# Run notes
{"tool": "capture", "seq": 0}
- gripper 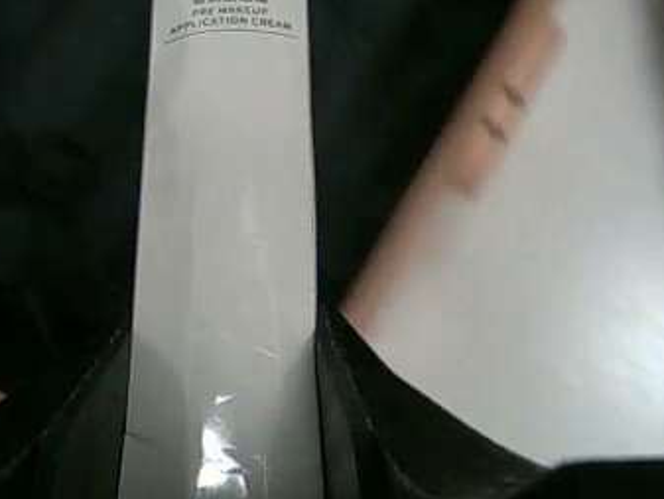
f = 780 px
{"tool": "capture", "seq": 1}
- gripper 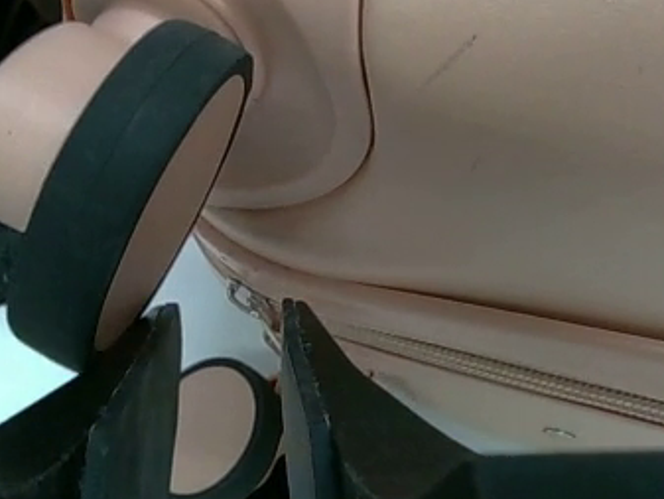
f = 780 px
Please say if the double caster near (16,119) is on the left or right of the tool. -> left
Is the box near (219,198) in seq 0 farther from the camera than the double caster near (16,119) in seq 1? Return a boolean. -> True
